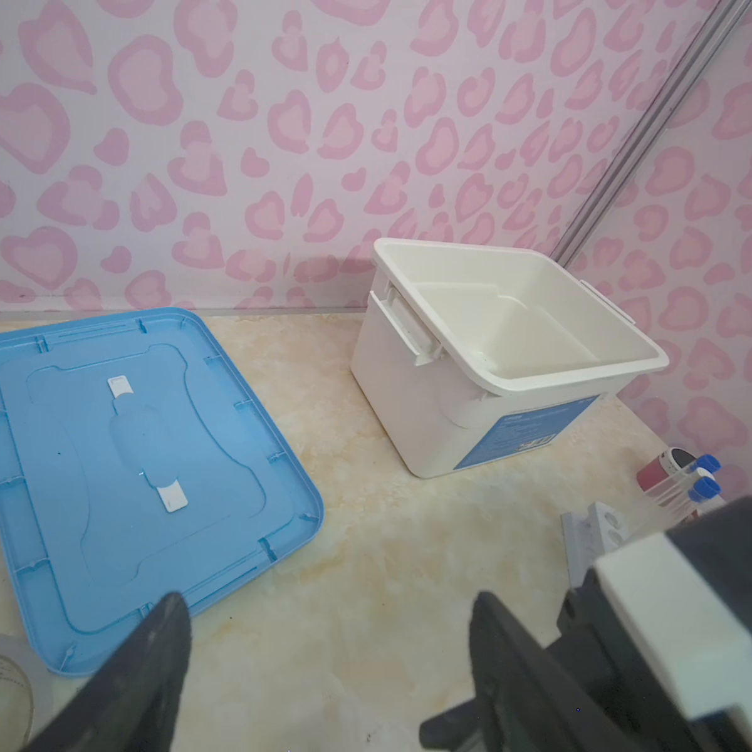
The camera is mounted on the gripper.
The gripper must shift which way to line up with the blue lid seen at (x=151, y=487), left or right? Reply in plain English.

I'm going with left.

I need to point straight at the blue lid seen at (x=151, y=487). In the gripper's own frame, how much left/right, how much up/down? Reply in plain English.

Go 0.155 m to the left and 0.169 m down.

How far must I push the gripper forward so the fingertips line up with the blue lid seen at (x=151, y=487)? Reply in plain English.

About 0.241 m, forward only.

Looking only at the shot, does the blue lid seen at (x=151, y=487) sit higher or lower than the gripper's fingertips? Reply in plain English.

The blue lid seen at (x=151, y=487) is higher in the shot.

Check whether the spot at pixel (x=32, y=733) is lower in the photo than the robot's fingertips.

Yes.

